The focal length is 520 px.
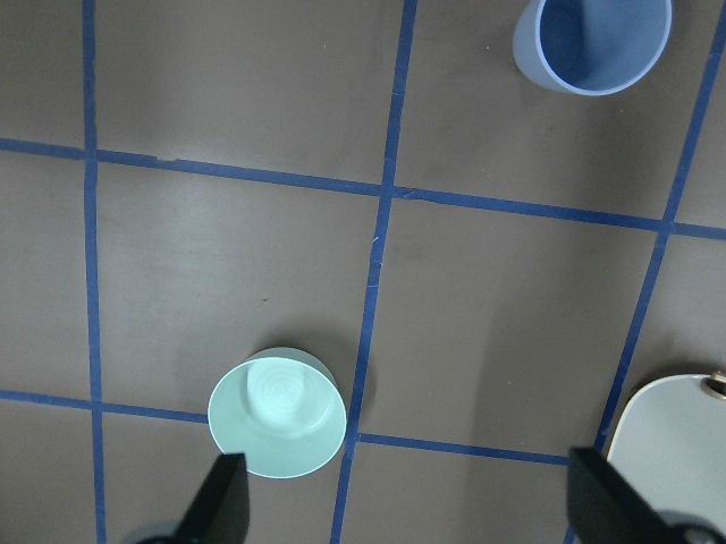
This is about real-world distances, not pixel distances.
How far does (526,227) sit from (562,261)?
4.4 cm

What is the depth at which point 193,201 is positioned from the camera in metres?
0.439

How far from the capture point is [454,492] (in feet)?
1.714

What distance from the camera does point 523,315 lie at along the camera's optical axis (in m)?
0.464

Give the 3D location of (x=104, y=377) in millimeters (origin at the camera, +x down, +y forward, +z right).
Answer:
(103, 490, -248)

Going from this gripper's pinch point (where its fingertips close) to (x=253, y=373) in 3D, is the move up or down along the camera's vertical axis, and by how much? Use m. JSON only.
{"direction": "down", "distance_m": 0.037}

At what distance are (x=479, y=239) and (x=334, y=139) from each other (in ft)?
0.481

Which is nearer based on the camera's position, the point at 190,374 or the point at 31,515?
the point at 190,374

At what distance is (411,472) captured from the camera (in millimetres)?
516

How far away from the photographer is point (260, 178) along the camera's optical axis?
432 mm

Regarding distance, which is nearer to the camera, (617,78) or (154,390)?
(617,78)

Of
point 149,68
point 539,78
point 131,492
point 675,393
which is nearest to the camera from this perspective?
point 539,78

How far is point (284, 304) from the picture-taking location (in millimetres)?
465

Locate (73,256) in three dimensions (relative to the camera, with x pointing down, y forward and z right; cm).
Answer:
(-1.0, 45.6, -25.8)

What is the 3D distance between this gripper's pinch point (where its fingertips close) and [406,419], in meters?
0.350

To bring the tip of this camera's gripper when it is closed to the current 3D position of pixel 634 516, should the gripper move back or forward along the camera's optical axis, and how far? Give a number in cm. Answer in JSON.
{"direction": "back", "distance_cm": 4.9}

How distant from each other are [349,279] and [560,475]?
0.288 metres

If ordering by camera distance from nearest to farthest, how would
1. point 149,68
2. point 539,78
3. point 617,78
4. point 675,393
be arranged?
point 617,78 → point 539,78 → point 149,68 → point 675,393

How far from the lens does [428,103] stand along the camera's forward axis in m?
0.412

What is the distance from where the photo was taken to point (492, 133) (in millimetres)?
418

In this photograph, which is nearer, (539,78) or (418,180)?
(539,78)

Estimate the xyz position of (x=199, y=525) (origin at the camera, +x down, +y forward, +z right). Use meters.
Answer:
(0.054, 0.110, -0.036)

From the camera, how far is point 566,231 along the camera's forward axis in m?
0.441

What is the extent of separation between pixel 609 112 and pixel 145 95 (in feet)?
1.202

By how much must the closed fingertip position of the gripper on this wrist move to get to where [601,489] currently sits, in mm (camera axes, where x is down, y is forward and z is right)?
(-8, -36, 44)

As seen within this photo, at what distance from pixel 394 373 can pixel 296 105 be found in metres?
0.249

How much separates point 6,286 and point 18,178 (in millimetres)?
101
